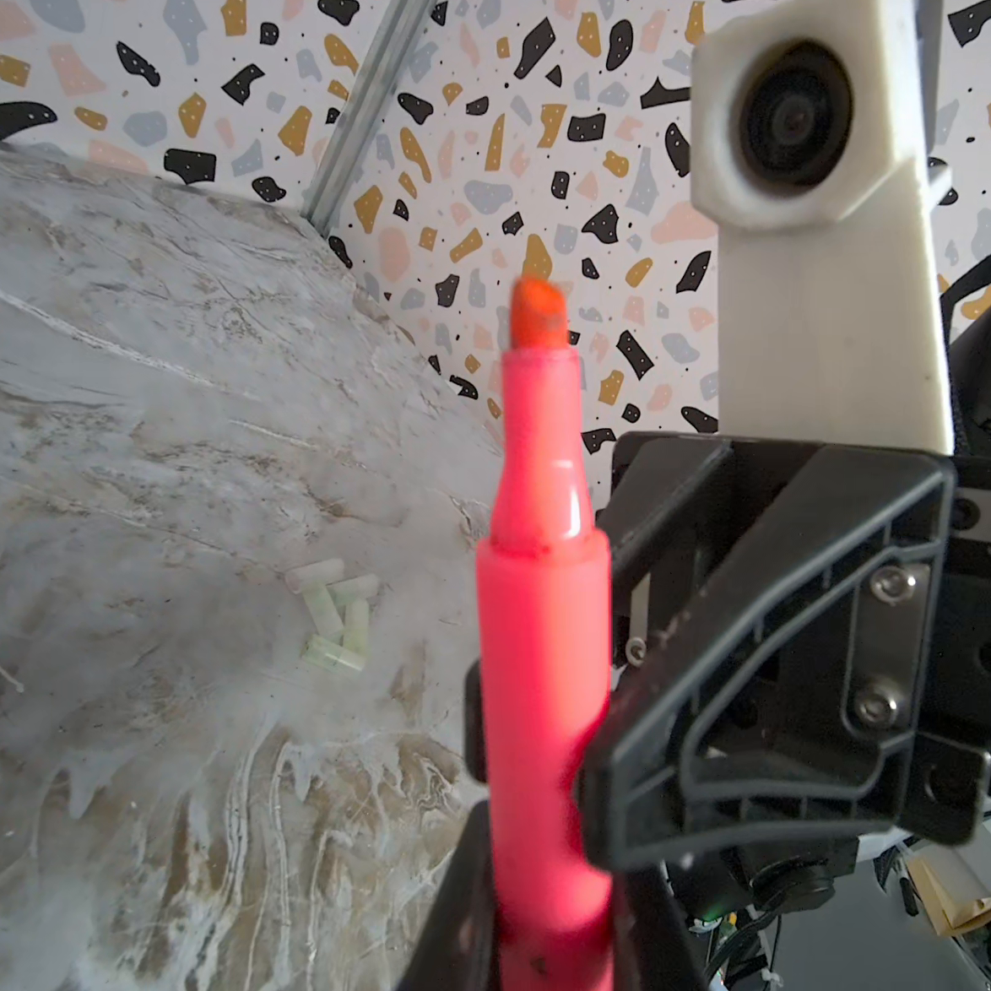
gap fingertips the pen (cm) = 4.9
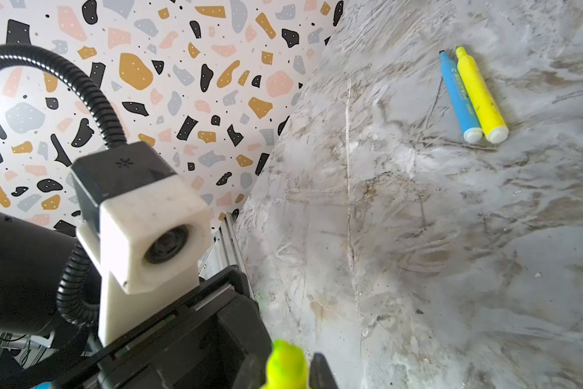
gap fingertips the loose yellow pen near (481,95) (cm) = 27.9
